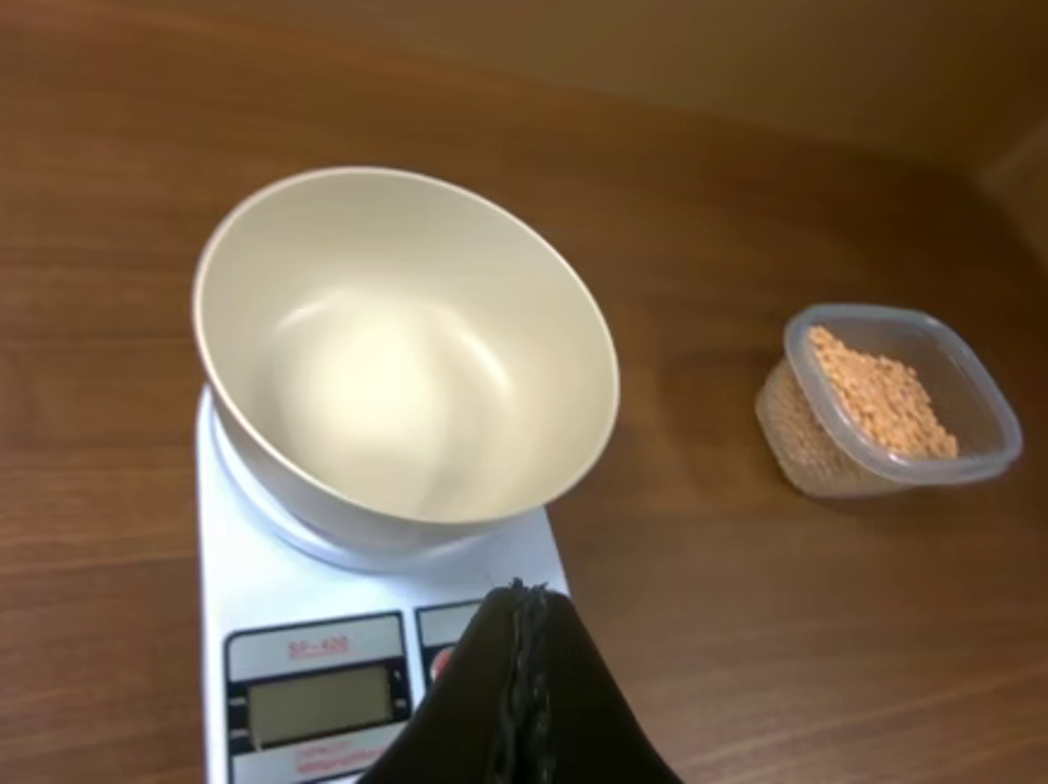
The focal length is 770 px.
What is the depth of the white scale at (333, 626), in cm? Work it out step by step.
Real size ≈ 15.0 cm
Edge pixels: (203, 588), (564, 578)
Apparent size = √((564 − 203)² + (588 − 578)²) = 361 px
Distance = focal length × real size ÷ apparent size = 770 × 15.0 ÷ 361 = 32.0 cm
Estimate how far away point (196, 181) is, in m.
0.429
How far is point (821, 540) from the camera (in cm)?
45.7
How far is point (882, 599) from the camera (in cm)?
44.9
